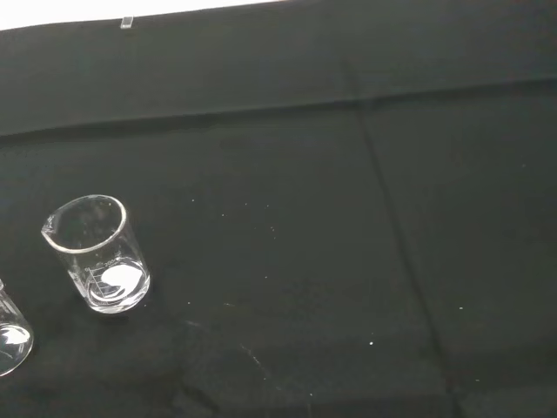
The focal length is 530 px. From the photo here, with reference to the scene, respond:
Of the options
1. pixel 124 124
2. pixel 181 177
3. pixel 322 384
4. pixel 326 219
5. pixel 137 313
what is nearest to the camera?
pixel 322 384

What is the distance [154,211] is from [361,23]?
493 millimetres

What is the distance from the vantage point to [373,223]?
0.567 m

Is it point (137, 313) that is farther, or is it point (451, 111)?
point (451, 111)

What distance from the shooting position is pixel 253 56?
0.826 metres

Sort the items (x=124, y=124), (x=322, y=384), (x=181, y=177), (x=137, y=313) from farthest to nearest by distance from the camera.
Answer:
1. (x=124, y=124)
2. (x=181, y=177)
3. (x=137, y=313)
4. (x=322, y=384)

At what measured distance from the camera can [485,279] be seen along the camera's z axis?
50.8cm

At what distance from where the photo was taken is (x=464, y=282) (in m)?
0.507

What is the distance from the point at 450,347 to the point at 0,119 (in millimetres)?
656

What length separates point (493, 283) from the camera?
504 mm

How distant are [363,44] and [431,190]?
33.1 cm

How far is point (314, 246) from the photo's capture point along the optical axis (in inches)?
21.66

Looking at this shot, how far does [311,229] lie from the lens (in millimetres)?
567

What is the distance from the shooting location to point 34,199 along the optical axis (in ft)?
2.063

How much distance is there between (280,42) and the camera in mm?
850

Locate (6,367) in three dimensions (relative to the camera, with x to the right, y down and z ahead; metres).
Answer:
(-0.242, 0.140, 0.473)

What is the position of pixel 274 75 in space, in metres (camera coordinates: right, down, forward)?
(-0.009, -0.198, 0.784)

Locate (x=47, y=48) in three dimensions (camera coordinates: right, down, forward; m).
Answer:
(-0.385, -0.266, 0.886)

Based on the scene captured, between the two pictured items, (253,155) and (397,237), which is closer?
(397,237)

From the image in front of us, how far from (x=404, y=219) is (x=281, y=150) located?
0.183m

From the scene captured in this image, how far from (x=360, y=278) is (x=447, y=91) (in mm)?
342

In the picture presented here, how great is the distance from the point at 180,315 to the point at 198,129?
289 mm
